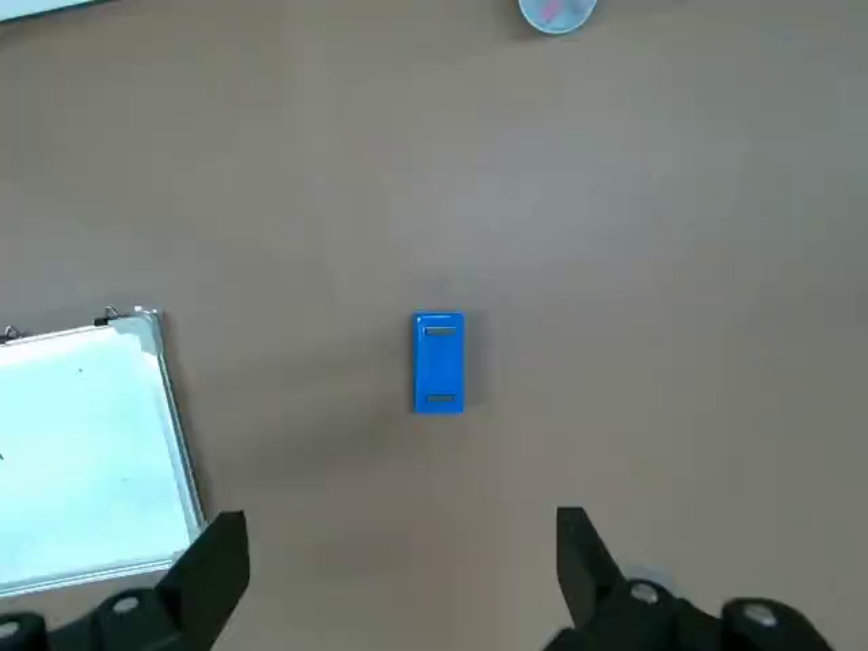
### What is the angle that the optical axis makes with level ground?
84°

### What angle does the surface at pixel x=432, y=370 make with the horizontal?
3°

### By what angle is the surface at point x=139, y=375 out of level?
1°

